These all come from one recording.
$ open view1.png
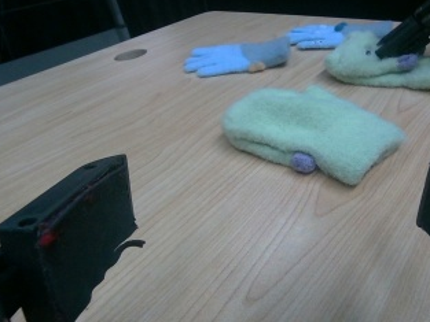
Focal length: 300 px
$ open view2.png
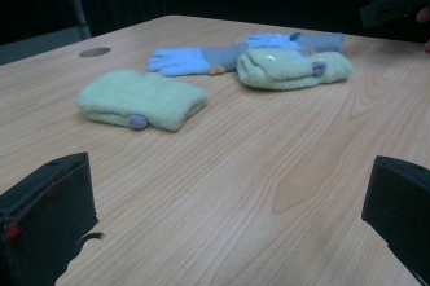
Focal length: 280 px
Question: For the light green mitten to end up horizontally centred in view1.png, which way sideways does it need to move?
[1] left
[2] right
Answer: [1]

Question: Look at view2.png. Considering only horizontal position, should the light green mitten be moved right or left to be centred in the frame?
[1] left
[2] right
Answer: [2]

